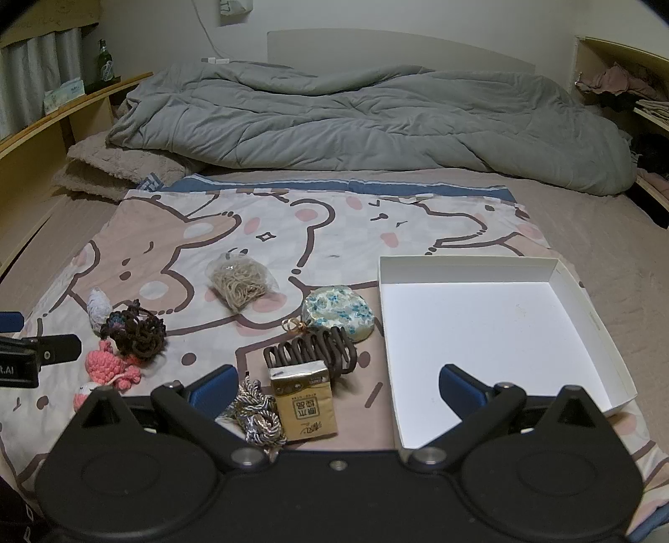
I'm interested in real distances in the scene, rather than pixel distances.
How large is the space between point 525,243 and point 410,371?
1.185 ft

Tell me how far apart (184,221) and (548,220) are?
843 millimetres

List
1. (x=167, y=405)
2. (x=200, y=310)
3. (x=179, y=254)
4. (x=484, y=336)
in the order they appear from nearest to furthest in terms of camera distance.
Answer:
(x=167, y=405)
(x=484, y=336)
(x=200, y=310)
(x=179, y=254)

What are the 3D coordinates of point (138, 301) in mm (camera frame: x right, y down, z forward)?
(-324, 18, 420)

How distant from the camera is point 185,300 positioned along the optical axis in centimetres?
43.0

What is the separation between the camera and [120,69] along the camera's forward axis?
90.8 centimetres

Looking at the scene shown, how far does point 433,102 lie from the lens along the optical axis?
868 mm

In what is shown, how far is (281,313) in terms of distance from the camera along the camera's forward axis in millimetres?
412

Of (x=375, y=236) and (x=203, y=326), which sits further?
(x=375, y=236)

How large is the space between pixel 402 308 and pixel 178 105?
82.6cm

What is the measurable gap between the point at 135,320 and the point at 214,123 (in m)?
0.632

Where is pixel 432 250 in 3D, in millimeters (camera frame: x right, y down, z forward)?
(154, -68, 513)

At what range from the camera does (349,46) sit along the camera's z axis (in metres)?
0.958

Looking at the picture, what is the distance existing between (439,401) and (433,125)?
74.8 cm

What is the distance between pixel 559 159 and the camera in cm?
74.5

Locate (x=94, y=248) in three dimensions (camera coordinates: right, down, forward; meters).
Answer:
(-0.515, -0.087, 0.492)

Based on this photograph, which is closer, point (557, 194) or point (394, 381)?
point (394, 381)

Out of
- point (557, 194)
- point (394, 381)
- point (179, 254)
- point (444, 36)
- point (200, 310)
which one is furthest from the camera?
point (444, 36)

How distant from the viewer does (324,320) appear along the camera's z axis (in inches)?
14.23

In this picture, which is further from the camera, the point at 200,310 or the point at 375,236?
the point at 375,236

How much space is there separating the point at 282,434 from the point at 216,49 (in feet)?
4.643

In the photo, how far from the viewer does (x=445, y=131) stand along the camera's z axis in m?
0.756

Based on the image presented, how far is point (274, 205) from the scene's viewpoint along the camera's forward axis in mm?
601
